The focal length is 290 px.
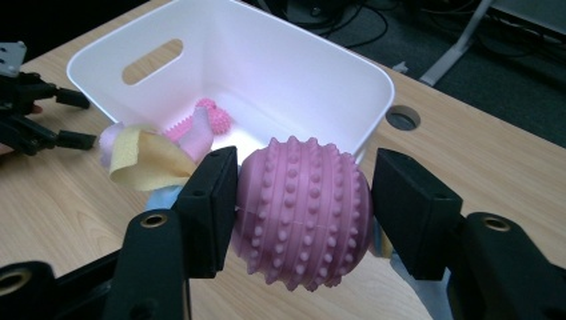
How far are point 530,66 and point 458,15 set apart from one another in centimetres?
50.0

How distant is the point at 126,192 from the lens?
0.35 m

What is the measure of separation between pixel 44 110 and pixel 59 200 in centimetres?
16.9

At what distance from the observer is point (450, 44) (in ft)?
5.02

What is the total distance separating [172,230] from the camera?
0.215 feet

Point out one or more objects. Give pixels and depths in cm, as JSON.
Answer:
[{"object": "pink spiky ball", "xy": [303, 211], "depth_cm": 9.3}, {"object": "bin", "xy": [321, 63], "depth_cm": 29.5}]

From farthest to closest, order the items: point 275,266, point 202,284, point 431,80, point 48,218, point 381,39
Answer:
point 381,39, point 431,80, point 48,218, point 202,284, point 275,266

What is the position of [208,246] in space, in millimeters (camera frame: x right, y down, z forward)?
(-19, 22, 75)

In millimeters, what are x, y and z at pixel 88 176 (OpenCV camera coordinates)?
(-242, 20, 362)

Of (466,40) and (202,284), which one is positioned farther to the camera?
(466,40)

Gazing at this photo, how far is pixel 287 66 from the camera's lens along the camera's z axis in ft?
1.07

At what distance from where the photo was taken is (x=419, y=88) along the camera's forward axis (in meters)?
0.46

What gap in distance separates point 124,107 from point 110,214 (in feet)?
0.41

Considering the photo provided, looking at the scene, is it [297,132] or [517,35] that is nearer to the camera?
[297,132]

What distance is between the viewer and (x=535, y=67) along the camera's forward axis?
1426 millimetres

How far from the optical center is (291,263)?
94 millimetres

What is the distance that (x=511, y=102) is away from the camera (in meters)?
1.29

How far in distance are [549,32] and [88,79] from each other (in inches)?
86.73
